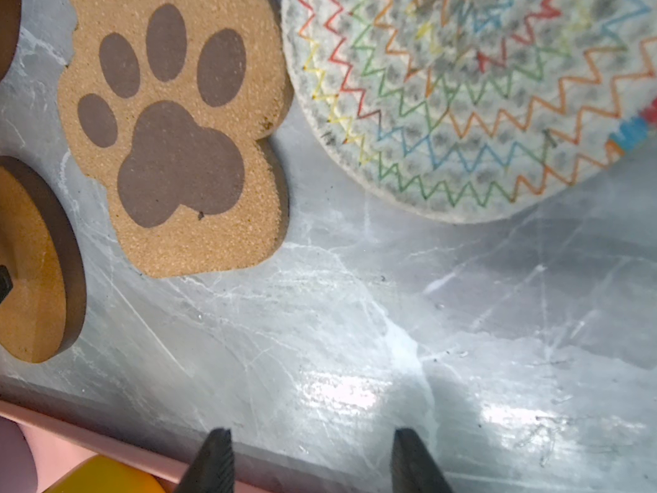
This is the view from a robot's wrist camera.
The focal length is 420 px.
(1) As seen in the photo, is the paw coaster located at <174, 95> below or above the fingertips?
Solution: above
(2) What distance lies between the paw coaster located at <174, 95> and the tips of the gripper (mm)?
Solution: roughly 119 mm
